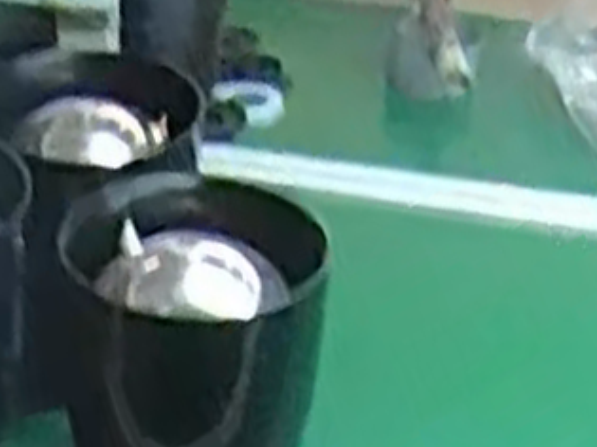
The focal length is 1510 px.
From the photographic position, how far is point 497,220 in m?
1.148

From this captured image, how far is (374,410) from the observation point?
1.214 metres

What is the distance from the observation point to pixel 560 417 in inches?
47.63

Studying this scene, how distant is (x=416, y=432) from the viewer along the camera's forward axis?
3.999 ft

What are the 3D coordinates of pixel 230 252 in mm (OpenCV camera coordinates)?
(-34, 15, 749)

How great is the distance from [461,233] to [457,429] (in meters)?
0.167

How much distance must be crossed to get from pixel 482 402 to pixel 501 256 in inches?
4.95

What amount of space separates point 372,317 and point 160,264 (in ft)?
1.533

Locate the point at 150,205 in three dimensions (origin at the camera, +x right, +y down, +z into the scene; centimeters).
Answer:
(-7.6, -0.9, 77.0)

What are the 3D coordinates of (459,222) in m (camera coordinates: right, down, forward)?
(0.119, -0.001, 1.145)

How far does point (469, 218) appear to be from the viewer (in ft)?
3.764

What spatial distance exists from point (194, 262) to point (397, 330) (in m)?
0.475

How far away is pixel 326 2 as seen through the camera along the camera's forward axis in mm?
1400

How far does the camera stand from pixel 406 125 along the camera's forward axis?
4.378 ft

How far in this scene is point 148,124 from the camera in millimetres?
865

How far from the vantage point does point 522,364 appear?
1.196 metres

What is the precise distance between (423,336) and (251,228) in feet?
1.473
